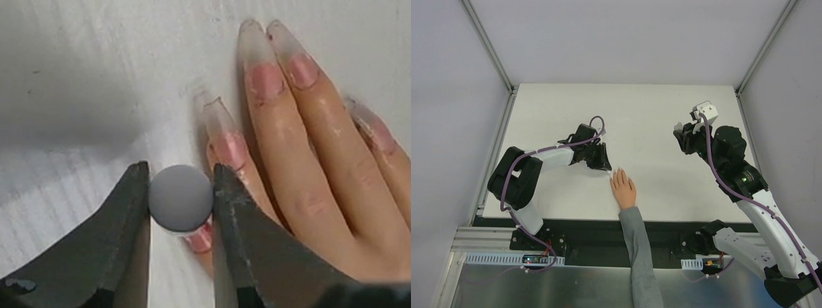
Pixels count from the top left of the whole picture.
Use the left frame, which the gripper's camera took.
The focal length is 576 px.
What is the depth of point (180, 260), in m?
0.190
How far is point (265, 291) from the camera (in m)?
0.071
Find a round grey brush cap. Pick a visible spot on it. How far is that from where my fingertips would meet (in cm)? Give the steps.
Where the fingertips would meet: at (183, 177), depth: about 14.9 cm
Round grey brush cap: at (181, 200), depth: about 12.8 cm
Ahead = object depth - fingertip depth = 12.8 - 14.9 = -2.1 cm
Right of the fingertips: about 0.0 cm
Down from the fingertips: about 0.3 cm
Distance = sqrt(ahead^2 + right^2 + down^2) = sqrt((-2.1)^2 + 0.0^2 + 0.3^2) = 2.1 cm
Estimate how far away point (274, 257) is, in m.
0.086
